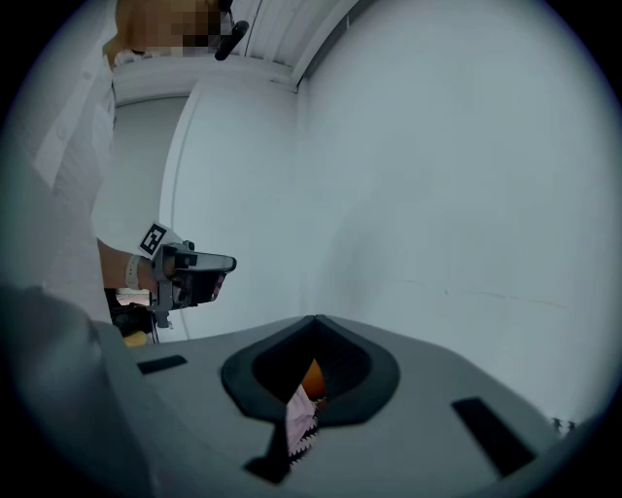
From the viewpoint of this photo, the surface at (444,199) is 33 centimetres away.
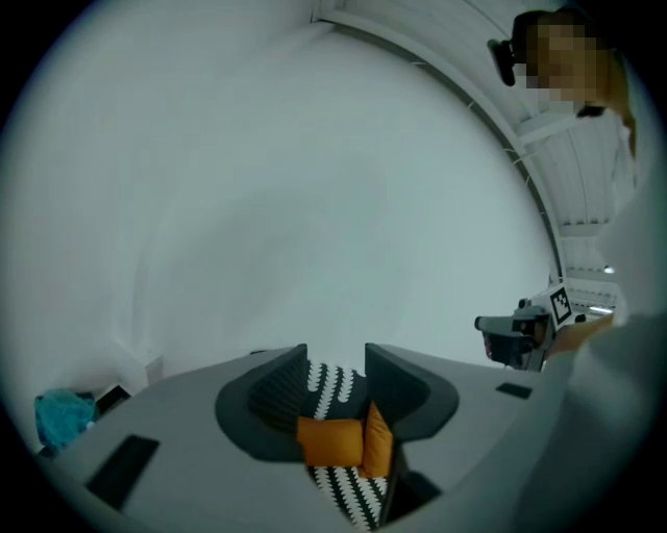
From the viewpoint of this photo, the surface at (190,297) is 45 centimetres away.
